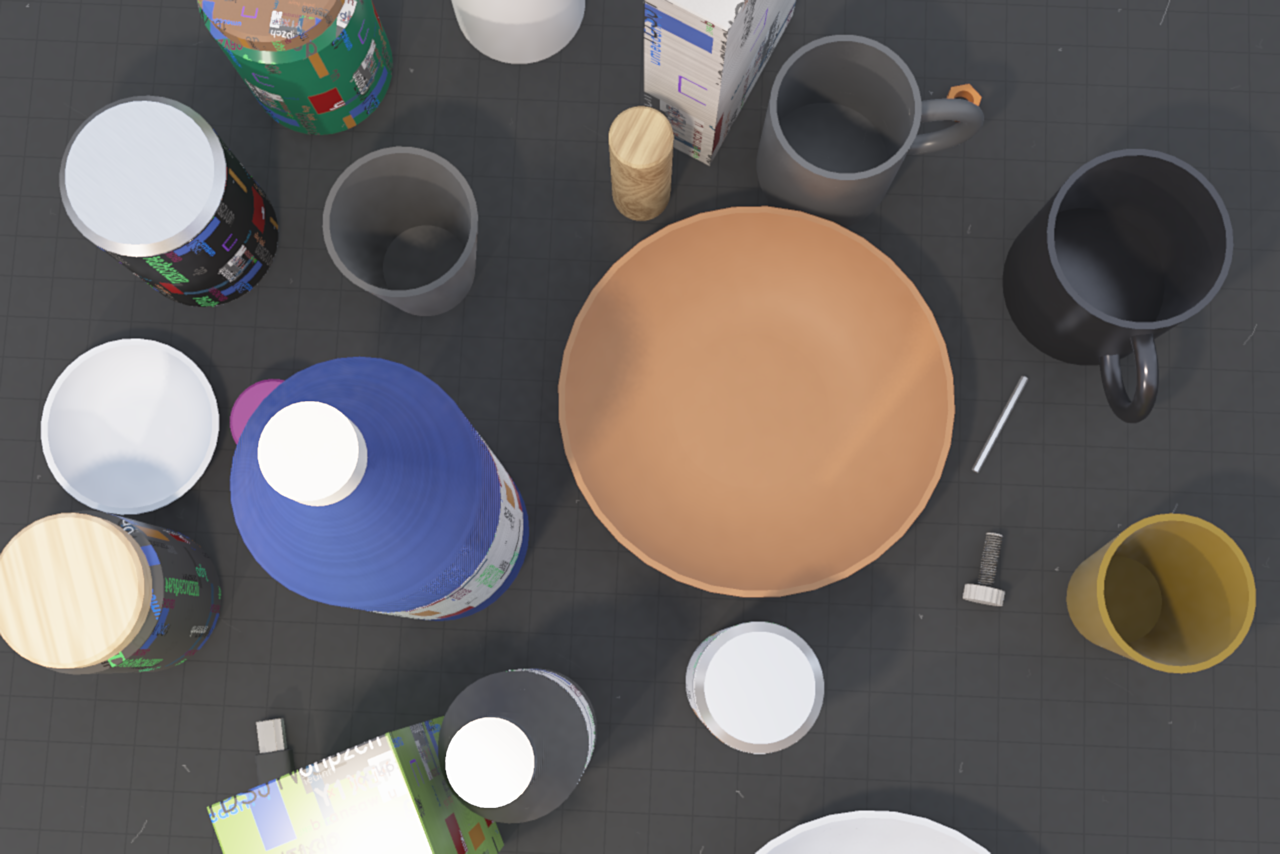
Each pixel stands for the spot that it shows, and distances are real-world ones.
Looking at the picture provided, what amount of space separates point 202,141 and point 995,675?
0.451 meters

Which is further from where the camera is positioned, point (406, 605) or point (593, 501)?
point (593, 501)

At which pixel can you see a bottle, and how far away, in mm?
(517, 743), 535 mm

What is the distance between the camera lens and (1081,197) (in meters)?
0.775

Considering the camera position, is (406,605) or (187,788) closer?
(406,605)

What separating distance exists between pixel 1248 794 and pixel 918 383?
25.6cm

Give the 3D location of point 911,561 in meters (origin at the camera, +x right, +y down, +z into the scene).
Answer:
(0.135, 0.067, 0.774)

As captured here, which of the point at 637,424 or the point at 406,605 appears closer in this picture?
the point at 406,605

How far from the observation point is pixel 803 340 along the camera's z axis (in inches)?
30.95

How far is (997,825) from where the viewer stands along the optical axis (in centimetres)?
75.6

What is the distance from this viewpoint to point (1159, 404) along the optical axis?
2.577ft

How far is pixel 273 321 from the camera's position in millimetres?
792

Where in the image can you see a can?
[755, 686]

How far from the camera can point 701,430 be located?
0.780 m

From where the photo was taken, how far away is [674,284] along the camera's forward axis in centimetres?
77.8

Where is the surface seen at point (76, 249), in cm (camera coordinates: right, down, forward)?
(-28.8, -9.1, 79.8)

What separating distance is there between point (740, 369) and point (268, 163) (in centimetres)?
26.5

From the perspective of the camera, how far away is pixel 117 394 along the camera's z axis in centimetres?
78.2

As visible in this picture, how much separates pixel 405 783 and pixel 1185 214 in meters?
0.450
